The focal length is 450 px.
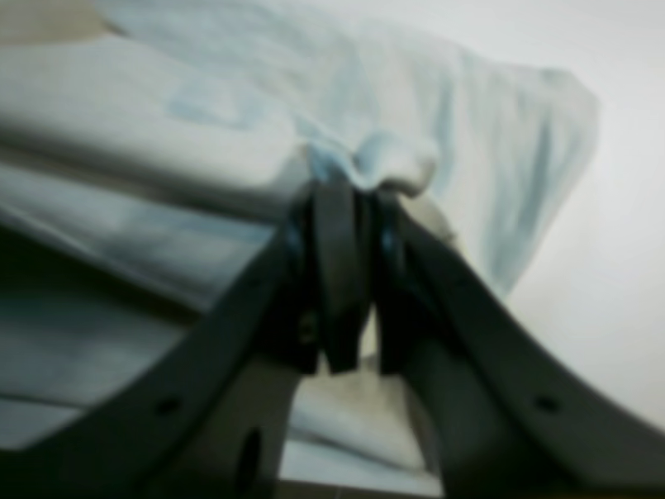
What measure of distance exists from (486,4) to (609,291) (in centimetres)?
16.2

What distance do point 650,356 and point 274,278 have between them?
0.254 m

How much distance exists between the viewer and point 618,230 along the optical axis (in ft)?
0.774

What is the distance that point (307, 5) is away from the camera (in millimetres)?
192

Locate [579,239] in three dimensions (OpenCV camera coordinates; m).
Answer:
(0.131, -0.005, 0.232)

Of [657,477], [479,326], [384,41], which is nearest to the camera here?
[657,477]

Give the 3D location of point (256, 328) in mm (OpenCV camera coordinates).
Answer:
(-12, 13, 74)

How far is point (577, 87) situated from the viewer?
0.741 ft

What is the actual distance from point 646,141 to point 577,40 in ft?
0.222

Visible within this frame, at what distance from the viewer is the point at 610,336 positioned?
0.784 feet

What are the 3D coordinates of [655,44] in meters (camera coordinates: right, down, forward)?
(0.176, -0.112, 0.234)

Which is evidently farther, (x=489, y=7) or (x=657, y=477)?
(x=489, y=7)

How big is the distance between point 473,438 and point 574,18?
24.0 centimetres

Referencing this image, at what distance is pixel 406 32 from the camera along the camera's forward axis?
0.201 metres

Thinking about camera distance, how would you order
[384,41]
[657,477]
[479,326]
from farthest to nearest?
[384,41], [479,326], [657,477]

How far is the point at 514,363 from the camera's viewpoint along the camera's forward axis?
0.063 m

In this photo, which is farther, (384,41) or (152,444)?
(384,41)

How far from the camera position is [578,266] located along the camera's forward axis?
233mm

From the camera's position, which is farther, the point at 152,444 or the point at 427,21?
the point at 427,21

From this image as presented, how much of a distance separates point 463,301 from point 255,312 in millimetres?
36

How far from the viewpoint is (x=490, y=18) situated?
216 millimetres

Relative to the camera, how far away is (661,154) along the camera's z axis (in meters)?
0.239
